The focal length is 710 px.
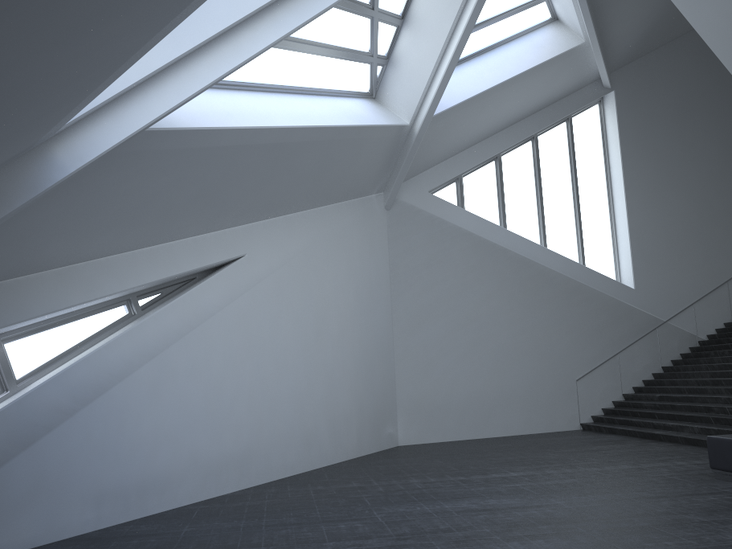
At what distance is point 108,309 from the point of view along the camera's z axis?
31.5 ft

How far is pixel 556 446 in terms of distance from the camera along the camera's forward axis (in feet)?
48.1

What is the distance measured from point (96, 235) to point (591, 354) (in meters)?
14.2

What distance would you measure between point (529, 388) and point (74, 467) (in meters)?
12.6

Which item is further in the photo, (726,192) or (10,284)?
(726,192)

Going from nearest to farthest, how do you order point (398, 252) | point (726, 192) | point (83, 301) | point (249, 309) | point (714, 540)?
point (714, 540)
point (83, 301)
point (249, 309)
point (398, 252)
point (726, 192)

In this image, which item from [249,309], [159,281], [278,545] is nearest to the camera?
[278,545]

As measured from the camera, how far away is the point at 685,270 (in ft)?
68.4

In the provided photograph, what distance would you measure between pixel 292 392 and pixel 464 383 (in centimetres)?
625

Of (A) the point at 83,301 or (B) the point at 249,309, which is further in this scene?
(B) the point at 249,309

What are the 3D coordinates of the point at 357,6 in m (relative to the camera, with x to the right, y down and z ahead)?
(-0.15, -4.63, 12.35)

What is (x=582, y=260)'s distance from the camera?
788 inches

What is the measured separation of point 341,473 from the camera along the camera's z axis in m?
12.0

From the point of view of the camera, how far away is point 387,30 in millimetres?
14167

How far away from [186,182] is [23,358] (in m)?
2.98

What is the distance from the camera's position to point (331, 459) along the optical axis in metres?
13.4

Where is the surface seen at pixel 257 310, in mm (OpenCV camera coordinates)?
(-1762, 587, 11579)

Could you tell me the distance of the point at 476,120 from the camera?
57.5 ft

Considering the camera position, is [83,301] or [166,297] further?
[166,297]

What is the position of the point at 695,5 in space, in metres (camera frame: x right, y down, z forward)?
(5.75, -4.69, 12.41)

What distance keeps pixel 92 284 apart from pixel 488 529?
5.45m

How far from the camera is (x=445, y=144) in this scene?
1745cm

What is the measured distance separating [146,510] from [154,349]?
6.58ft
